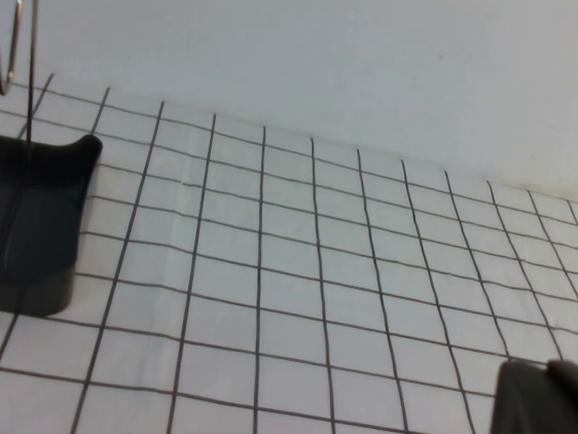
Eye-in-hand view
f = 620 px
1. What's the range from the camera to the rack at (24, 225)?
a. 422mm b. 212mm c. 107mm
a
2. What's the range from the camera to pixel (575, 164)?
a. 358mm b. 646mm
b
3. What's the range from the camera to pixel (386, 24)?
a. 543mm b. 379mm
a
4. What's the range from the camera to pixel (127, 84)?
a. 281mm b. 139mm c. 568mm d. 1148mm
c
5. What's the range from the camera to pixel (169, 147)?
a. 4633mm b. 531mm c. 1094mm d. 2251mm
b
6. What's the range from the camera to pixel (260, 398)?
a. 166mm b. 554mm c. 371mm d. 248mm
c
